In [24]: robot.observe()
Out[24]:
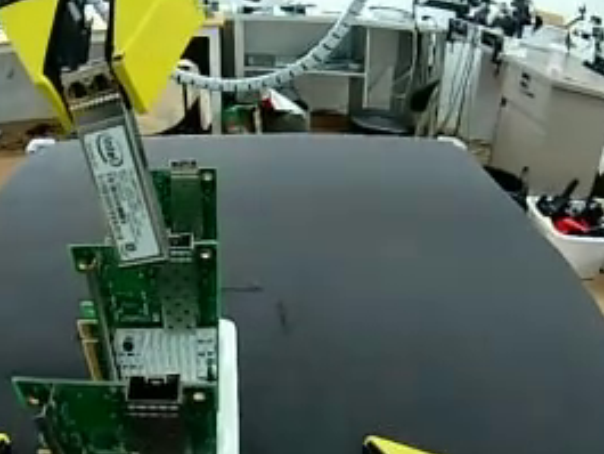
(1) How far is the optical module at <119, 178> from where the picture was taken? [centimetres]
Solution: 12.2 centimetres
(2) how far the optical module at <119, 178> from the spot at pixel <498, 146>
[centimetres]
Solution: 227.0 centimetres
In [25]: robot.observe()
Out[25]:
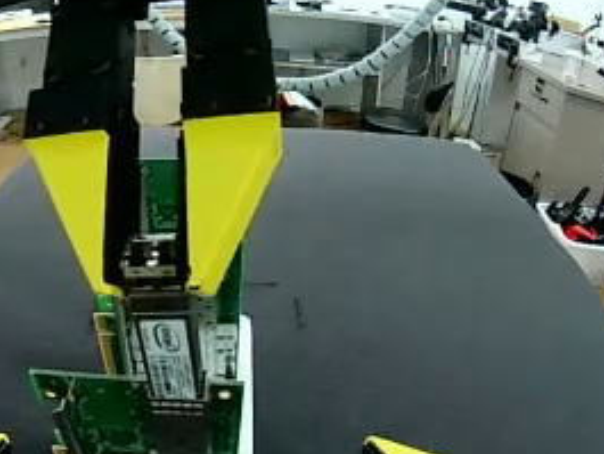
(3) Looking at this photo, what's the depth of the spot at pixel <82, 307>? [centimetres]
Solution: 35.6 centimetres
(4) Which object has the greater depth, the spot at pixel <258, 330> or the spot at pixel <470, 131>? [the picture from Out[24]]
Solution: The spot at pixel <470, 131>
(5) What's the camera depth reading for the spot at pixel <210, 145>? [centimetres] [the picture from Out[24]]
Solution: 69.2 centimetres
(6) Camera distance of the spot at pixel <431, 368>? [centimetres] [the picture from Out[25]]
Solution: 34.8 centimetres
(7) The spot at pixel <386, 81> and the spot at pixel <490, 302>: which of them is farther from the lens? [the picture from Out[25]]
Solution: The spot at pixel <386, 81>
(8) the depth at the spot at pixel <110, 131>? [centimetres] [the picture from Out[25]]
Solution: 10.9 centimetres
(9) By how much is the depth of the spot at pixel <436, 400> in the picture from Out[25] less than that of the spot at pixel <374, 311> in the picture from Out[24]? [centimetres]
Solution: 8.2 centimetres
